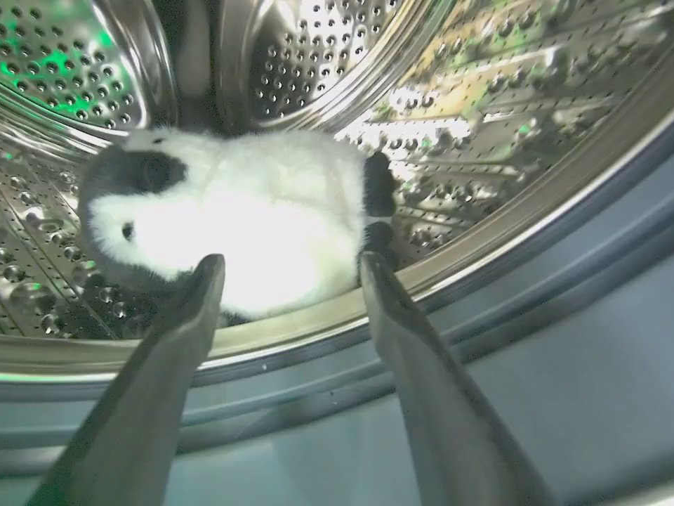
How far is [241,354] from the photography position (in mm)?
157

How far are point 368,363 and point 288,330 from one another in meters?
0.040

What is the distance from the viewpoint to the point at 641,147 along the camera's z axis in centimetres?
12.9

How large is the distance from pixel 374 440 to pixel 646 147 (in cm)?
14.4

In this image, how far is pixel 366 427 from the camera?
13.7 cm

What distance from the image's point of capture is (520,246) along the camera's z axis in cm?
15.1

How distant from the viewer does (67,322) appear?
143mm

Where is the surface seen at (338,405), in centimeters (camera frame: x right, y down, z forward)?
(0.0, 6.3, 14.5)

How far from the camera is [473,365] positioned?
138 millimetres

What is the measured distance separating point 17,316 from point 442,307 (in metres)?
0.182

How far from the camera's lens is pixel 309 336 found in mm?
162

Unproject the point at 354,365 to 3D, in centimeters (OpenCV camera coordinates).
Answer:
(0.7, 4.9, 15.3)

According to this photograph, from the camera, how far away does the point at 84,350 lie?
137mm

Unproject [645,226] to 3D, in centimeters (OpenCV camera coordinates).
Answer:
(10.4, -0.9, 12.4)

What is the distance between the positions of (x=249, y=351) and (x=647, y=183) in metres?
0.168

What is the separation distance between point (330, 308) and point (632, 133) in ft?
0.454

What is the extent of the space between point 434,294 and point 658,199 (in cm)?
8.3

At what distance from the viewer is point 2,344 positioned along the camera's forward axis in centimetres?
11.7
